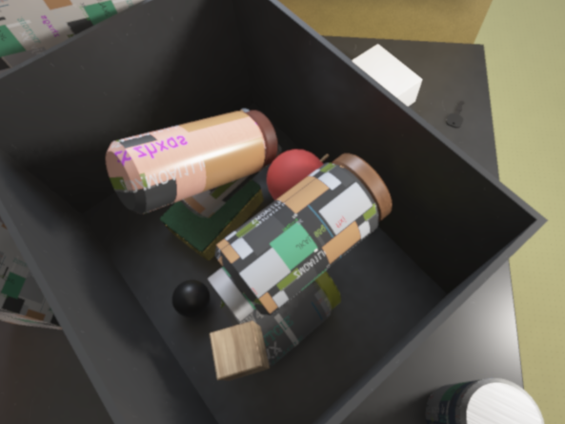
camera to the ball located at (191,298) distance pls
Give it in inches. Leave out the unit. 17.7
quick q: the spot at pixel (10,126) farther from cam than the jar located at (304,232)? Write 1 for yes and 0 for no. 1
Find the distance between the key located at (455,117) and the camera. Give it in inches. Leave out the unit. 22.7
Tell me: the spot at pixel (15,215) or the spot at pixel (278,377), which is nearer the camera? spot at pixel (15,215)
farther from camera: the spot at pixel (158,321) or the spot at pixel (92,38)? spot at pixel (158,321)
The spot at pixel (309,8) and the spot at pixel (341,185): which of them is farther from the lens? spot at pixel (309,8)
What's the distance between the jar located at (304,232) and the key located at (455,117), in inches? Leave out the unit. 15.8
